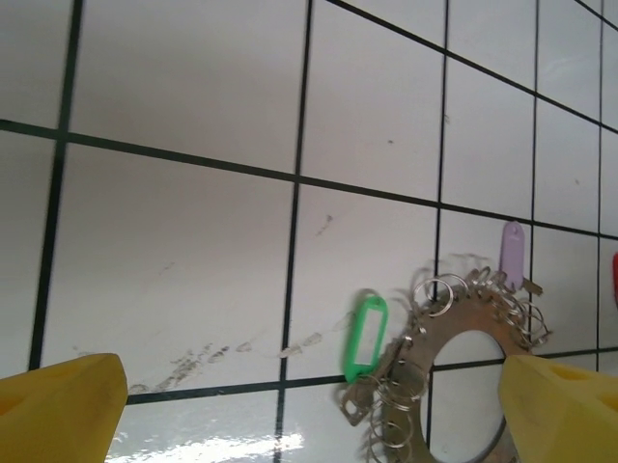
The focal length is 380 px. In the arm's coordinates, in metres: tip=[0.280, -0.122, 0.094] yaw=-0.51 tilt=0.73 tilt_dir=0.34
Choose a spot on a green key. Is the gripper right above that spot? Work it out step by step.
Green key: at (366, 335)
Where the gripper would land: (212, 322)
Error right in the image ≈ 0.082 m
Error up in the image ≈ -0.012 m
Image right, in the arm's axes = (cos(yaw), sin(yaw)) = (cos(-0.51), sin(-0.51)) = (0.873, -0.488)
Image up, in the arm's axes = (-sin(yaw), cos(yaw)) = (0.488, 0.873)
Move = error right × image right + error up × image up = 0.082 × (0.873, -0.488) + (-0.012) × (0.488, 0.873) = (0.066, -0.050) m
Target = tip + move = (0.280, -0.122) + (0.066, -0.050) = (0.346, -0.172) m
Length of the move = √(0.066² + (-0.050)²) = 0.083 m
Lined up (within 0.02 m)? 0.083 ≥ 0.02, so no
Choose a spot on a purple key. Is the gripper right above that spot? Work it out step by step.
Purple key: at (513, 252)
Where the gripper would land: (212, 322)
Error right in the image ≈ 0.212 m
Error up in the image ≈ 0.033 m
Image right, in the arm's axes = (cos(yaw), sin(yaw)) = (cos(-0.51), sin(-0.51)) = (0.873, -0.488)
Image up, in the arm's axes = (-sin(yaw), cos(yaw)) = (0.488, 0.873)
Move = error right × image right + error up × image up = 0.212 × (0.873, -0.488) + 0.033 × (0.488, 0.873) = (0.201, -0.075) m
Target = tip + move = (0.280, -0.122) + (0.201, -0.075) = (0.481, -0.197) m
Length of the move = √(0.201² + (-0.075)²) = 0.215 m
Lined up (within 0.02 m)? 0.215 ≥ 0.02, so no
